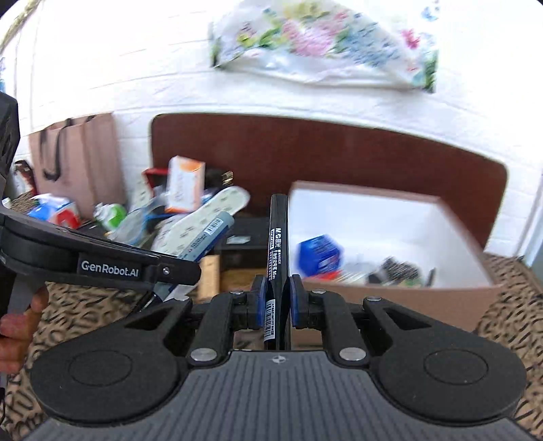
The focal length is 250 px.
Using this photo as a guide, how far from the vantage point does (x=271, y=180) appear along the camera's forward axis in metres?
0.529

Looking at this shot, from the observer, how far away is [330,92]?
456 millimetres

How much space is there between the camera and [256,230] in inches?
16.83

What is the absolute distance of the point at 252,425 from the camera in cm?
3.5

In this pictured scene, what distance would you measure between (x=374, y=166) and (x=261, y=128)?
24.0 cm

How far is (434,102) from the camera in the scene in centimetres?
42.4

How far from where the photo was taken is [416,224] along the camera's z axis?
475mm

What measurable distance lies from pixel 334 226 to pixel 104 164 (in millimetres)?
569

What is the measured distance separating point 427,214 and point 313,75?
0.359 metres

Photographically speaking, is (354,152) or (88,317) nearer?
(88,317)

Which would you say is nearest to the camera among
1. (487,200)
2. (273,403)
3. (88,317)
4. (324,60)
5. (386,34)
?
(273,403)

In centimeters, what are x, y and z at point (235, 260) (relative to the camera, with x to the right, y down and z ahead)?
(-6.9, 6.3, 39.4)

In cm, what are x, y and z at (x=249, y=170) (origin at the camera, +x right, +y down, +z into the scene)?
(-6.2, -10.5, 52.7)

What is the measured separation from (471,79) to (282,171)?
0.495m

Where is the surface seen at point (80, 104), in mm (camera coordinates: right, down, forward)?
(-591, -343, 520)

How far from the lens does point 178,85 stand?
48.3 centimetres

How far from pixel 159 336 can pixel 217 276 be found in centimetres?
30.6

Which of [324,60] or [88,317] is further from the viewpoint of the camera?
[324,60]

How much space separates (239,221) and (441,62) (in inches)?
21.35

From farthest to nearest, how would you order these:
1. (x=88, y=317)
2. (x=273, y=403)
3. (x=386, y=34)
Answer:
1. (x=386, y=34)
2. (x=88, y=317)
3. (x=273, y=403)

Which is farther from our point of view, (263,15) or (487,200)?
(487,200)

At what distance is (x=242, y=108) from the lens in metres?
0.492

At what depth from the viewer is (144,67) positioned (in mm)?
466
